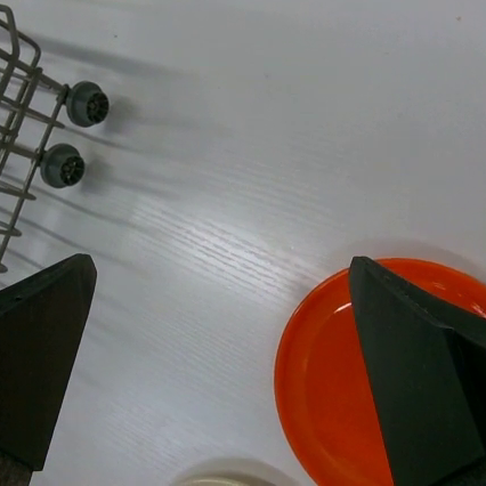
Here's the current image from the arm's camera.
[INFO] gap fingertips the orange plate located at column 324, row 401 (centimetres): 17
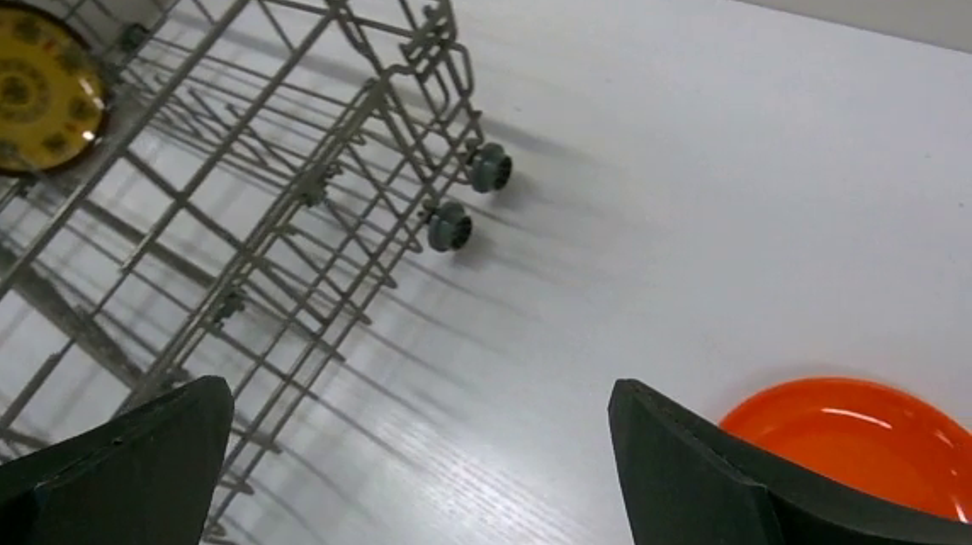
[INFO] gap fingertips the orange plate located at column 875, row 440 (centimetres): 32
